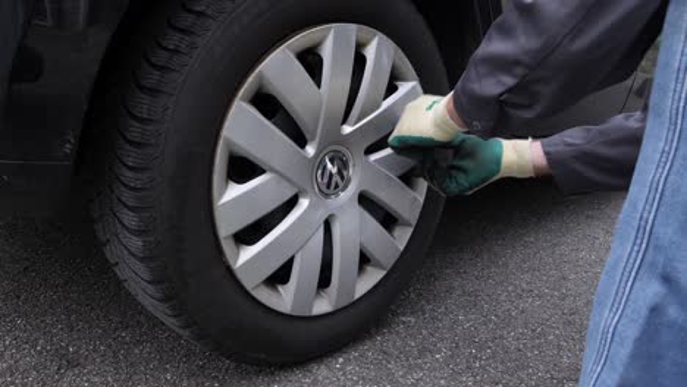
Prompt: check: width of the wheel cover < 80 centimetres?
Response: yep

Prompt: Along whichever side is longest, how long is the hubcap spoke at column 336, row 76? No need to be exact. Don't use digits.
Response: sixteen centimetres

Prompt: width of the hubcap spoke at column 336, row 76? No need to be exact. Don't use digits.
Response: four centimetres

